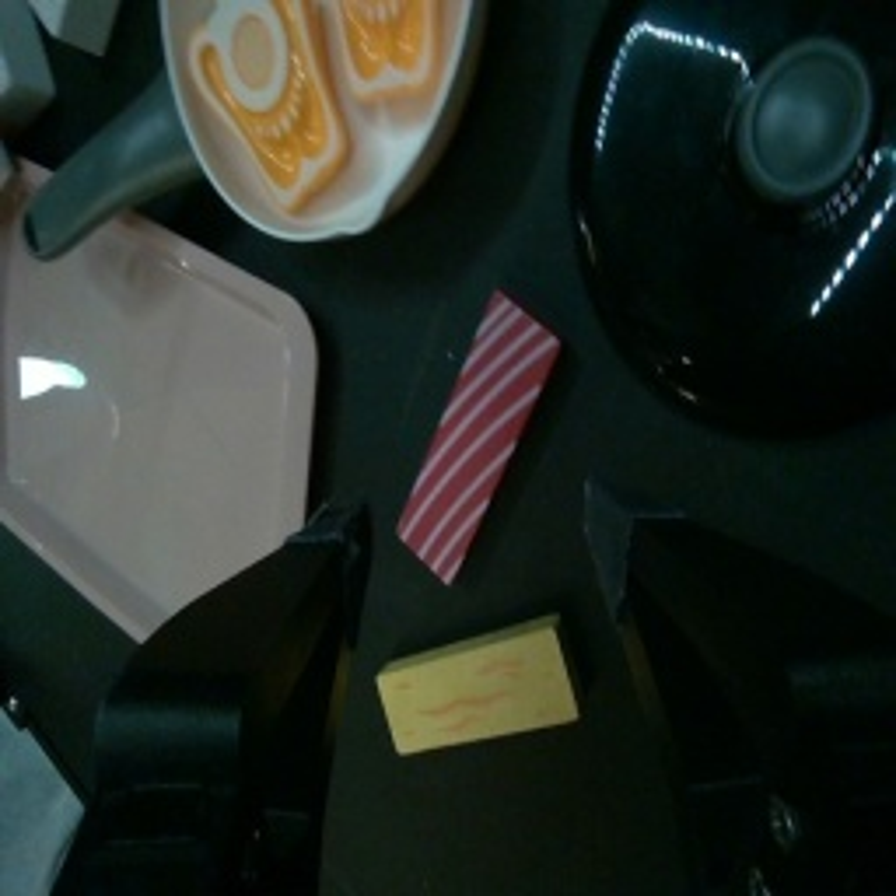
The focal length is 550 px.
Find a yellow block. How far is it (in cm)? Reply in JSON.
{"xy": [481, 687], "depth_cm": 18.5}
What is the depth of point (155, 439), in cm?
25.4
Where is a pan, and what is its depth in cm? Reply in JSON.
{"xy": [316, 89], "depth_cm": 17.0}
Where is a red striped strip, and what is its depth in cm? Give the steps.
Location: (481, 428)
Edge pixels: (438, 422), (512, 453)
Span in pixels = sqrt((512 - 438)^2 + (453 - 422)^2) = 80 px
Real span: about 2.6 cm
Distance from the camera = focal length * real span / span in pixels = 550 * 2.6 / 80 = 17.9 cm
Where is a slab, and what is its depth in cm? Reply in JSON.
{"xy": [141, 421], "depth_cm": 25.7}
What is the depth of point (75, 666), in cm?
30.5
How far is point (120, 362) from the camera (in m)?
0.259
